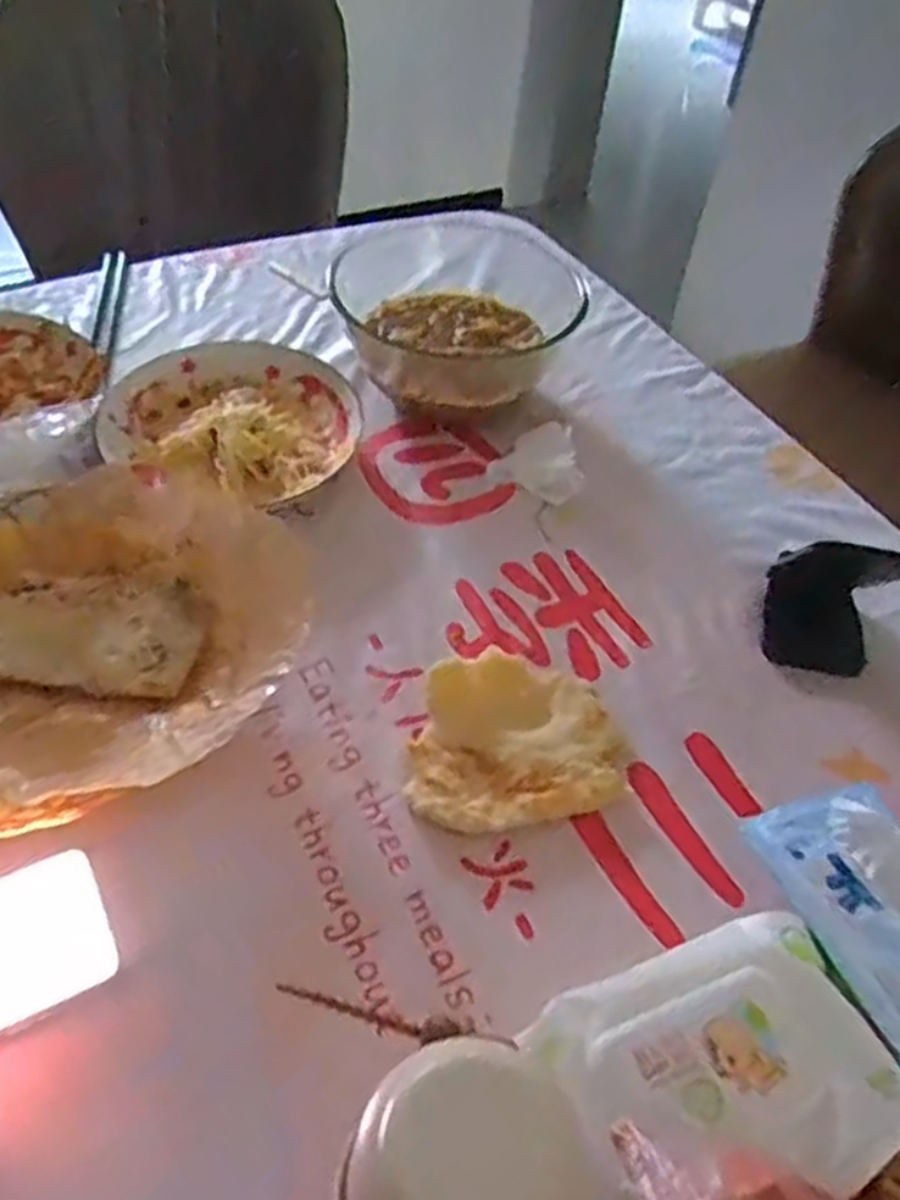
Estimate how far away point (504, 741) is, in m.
0.56
